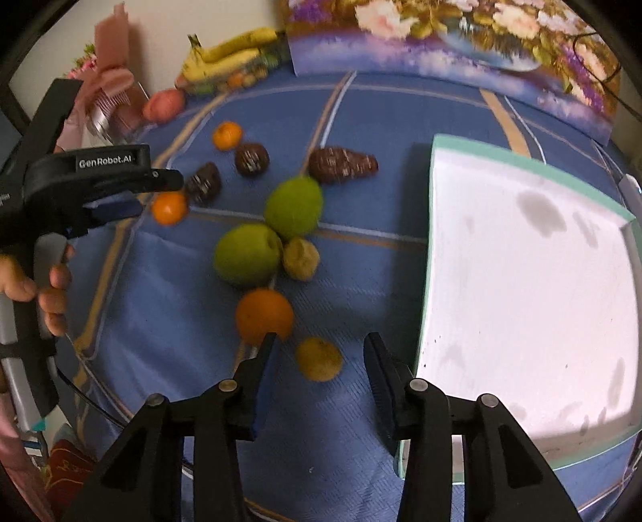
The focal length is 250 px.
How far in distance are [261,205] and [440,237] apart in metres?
0.142

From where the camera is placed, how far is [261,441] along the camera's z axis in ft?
0.418

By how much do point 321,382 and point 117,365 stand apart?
20.1 centimetres

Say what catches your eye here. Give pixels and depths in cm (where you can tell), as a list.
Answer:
- small yellow-brown fruit [318,358]: 12.6 cm
- white tray [425,281]

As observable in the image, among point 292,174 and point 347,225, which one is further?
point 292,174

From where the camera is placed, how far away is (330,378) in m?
0.128

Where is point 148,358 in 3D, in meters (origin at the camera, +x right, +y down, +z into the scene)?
(-0.145, 0.070, 0.163)

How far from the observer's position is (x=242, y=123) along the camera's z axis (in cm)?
25.7

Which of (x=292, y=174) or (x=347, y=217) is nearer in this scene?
(x=347, y=217)

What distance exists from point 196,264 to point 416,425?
0.629 feet

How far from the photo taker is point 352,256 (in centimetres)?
16.4

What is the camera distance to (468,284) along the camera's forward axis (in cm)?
13.8

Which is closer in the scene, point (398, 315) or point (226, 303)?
point (398, 315)

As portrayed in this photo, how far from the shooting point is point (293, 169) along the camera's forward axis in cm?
20.5

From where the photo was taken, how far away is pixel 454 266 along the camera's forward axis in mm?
145

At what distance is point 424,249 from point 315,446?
5.71 inches

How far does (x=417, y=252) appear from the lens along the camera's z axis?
15.6cm

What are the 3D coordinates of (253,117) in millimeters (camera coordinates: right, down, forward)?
(-84, -200, 258)
